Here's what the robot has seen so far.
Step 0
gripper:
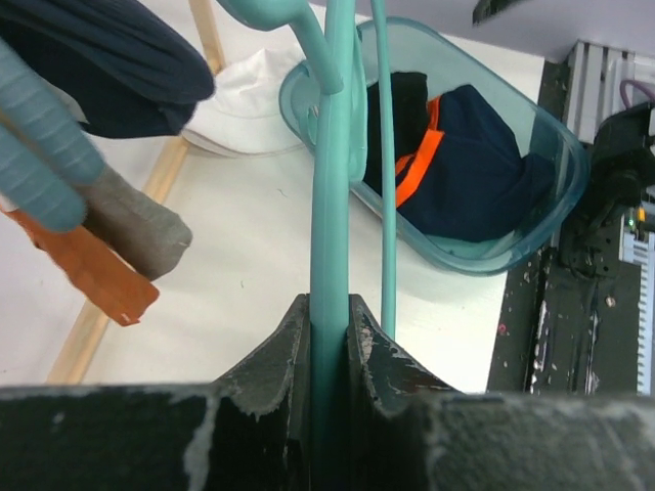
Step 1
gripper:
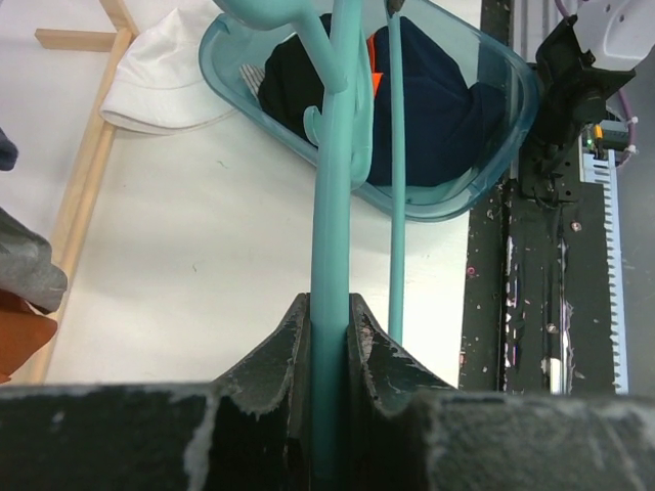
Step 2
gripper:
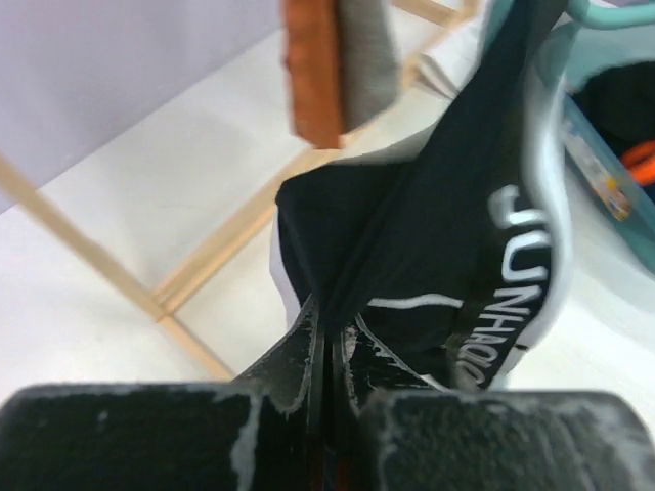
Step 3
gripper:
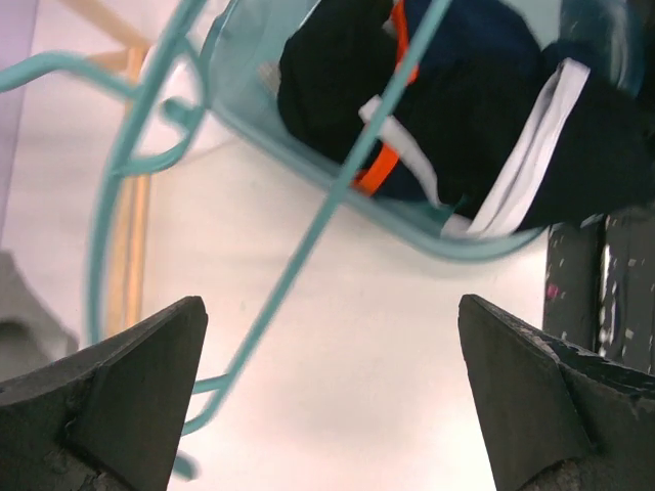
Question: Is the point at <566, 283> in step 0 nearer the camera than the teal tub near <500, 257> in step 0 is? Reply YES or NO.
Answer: NO

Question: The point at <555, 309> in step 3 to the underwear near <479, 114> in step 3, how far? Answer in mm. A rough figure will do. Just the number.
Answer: 200

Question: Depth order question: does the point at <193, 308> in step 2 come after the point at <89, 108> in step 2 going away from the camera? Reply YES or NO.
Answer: NO

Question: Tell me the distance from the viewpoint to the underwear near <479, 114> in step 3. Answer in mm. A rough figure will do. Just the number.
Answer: 336

